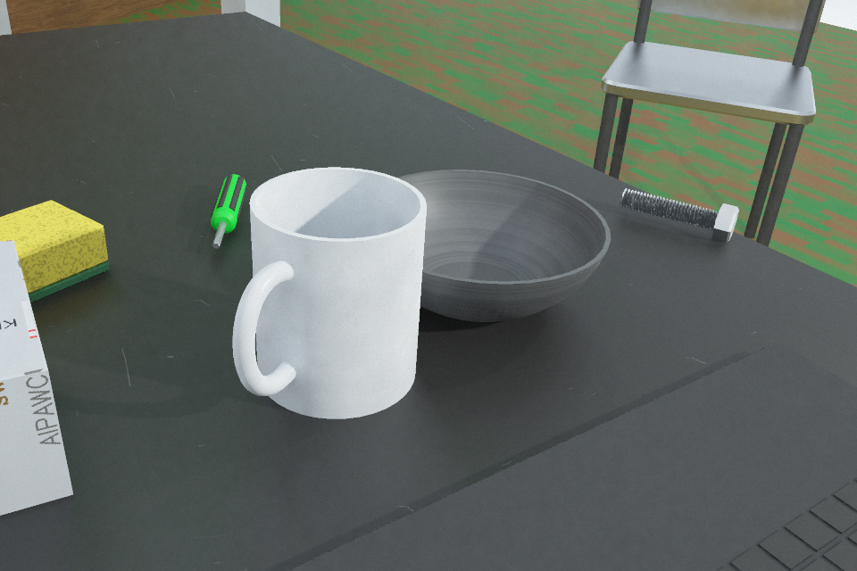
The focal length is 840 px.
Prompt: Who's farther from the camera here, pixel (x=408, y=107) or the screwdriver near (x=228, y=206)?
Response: pixel (x=408, y=107)

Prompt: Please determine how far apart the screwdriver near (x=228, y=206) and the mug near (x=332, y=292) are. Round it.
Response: 0.24 m

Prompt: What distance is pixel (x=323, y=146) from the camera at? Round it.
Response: 0.77 m

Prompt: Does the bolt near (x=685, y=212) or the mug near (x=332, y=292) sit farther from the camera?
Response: the bolt

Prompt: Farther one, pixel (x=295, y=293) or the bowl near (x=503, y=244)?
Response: the bowl near (x=503, y=244)

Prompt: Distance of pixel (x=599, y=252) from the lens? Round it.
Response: 0.50 m

